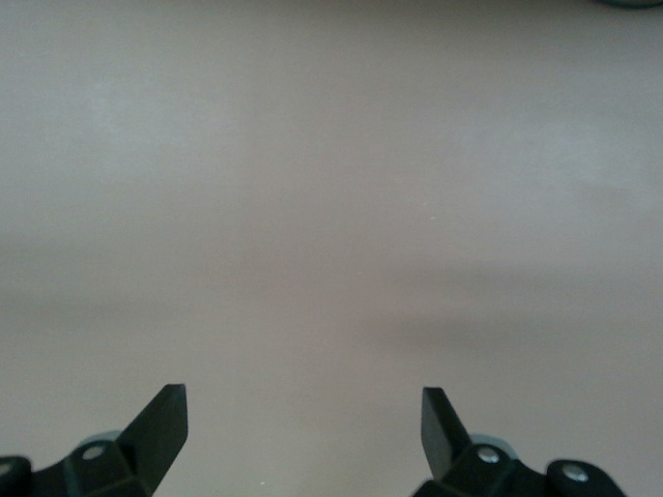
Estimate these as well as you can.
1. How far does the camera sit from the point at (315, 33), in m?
0.499 meters
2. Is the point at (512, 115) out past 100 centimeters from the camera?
No
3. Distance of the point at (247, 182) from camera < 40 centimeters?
No
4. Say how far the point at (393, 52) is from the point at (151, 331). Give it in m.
0.496 meters
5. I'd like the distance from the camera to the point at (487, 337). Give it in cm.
57.4 centimeters
